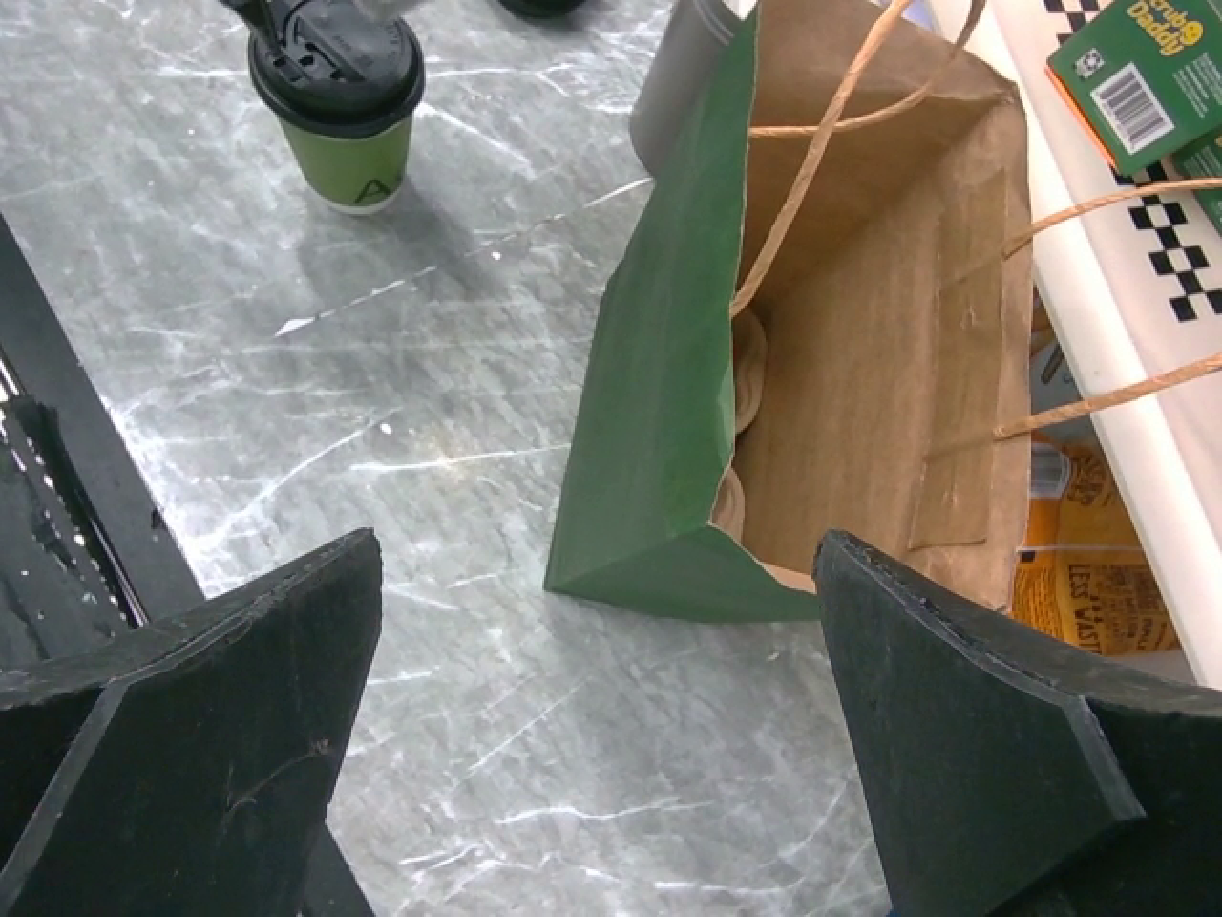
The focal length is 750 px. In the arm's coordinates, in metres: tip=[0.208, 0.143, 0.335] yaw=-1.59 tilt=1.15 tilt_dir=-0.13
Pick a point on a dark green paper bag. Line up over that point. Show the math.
Dark green paper bag: pixel (892, 310)
Where the gripper would land: (489, 621)
Error right in the image ~ 0.169 m
Error up in the image ~ 0.138 m
Image right, in the arm's axes = (cos(yaw), sin(yaw)) = (cos(-1.59), sin(-1.59)) = (-0.019, -1.000)
Image up, in the arm's axes = (-sin(yaw), cos(yaw)) = (1.000, -0.019)
Move = error right * image right + error up * image up = 0.169 * (-0.019, -1.000) + 0.138 * (1.000, -0.019) = (0.135, -0.172) m
New position = tip + move = (0.208, 0.143) + (0.135, -0.172) = (0.343, -0.029) m
Distance to move = sqrt(0.135**2 + (-0.172)**2) = 0.219 m
Lined up before moving (within 0.02 m)? 0.219 >= 0.02, so no
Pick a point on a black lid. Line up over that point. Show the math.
Black lid: pixel (346, 75)
Where the gripper would land: (489, 621)
Error right in the image ~ -0.097 m
Error up in the image ~ 0.272 m
Image right, in the arm's axes = (cos(yaw), sin(yaw)) = (cos(-1.59), sin(-1.59)) = (-0.019, -1.000)
Image up, in the arm's axes = (-sin(yaw), cos(yaw)) = (1.000, -0.019)
Move = error right * image right + error up * image up = -0.097 * (-0.019, -1.000) + 0.272 * (1.000, -0.019) = (0.274, 0.092) m
New position = tip + move = (0.208, 0.143) + (0.274, 0.092) = (0.482, 0.235) m
Distance to move = sqrt(0.274**2 + 0.092**2) = 0.289 m
Lined up before moving (within 0.02 m)? 0.289 >= 0.02, so no
